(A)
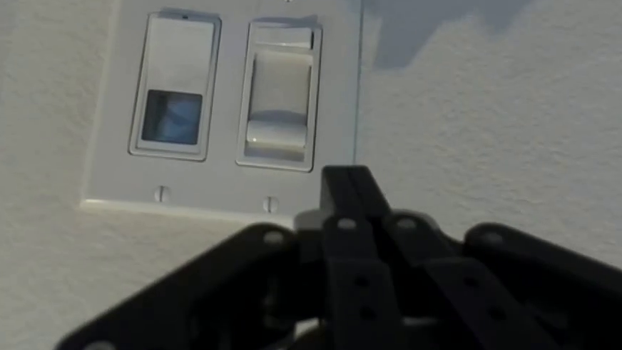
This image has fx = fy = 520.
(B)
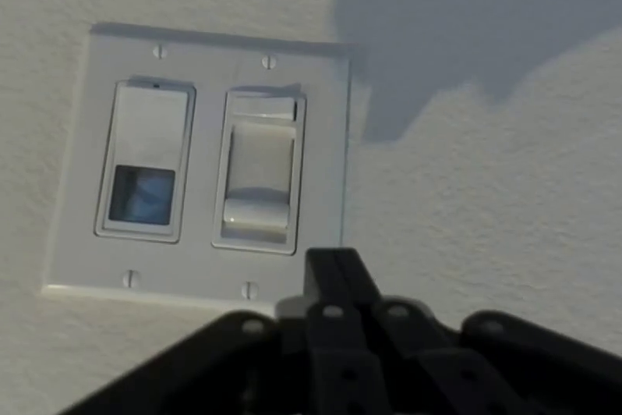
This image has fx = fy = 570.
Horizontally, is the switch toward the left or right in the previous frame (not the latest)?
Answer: left
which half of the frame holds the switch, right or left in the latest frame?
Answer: left
